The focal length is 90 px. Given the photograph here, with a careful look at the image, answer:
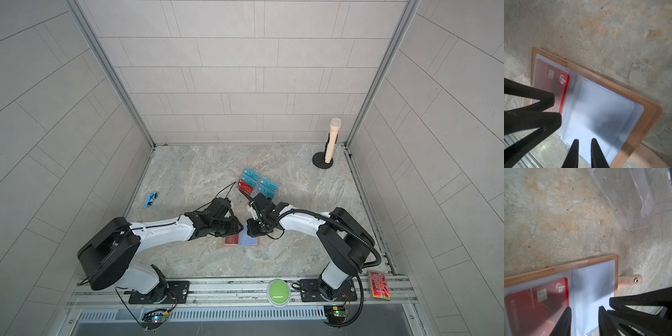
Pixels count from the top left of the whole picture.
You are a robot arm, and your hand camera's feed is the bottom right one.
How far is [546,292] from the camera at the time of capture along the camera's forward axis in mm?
94

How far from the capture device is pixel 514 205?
0.246 ft

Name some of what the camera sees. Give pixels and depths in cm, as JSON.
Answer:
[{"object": "open card holder", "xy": [600, 259], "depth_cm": 13.5}]

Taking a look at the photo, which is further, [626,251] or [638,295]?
[626,251]

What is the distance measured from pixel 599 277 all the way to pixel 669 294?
0.258ft

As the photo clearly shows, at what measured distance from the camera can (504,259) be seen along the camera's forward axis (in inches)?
2.93

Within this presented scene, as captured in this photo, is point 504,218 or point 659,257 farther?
point 659,257

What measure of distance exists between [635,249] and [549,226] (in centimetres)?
16.4

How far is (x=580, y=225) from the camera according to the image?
112 millimetres

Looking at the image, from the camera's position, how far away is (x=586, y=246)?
0.12 meters

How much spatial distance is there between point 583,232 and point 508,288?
9.0cm

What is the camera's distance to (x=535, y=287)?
88 mm

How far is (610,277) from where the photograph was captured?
0.15 metres

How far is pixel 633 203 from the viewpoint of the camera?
0.541 feet

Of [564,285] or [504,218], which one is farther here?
[564,285]

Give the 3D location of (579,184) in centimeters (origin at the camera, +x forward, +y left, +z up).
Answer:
(10.5, 1.0, 6.7)

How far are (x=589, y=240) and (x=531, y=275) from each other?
7.4cm

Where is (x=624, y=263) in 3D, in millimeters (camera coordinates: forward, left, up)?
(173, -67, -20)
